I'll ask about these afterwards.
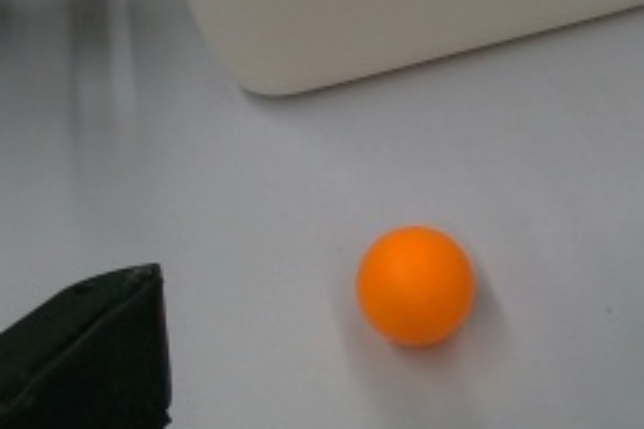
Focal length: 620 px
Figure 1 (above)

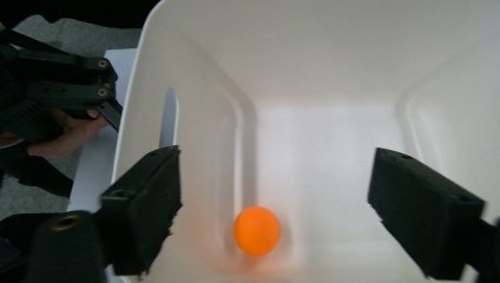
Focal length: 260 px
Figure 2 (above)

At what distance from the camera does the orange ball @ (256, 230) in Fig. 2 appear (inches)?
Estimated at 8.4 in.
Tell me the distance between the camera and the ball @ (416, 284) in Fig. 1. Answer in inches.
Maybe 7.7 in.
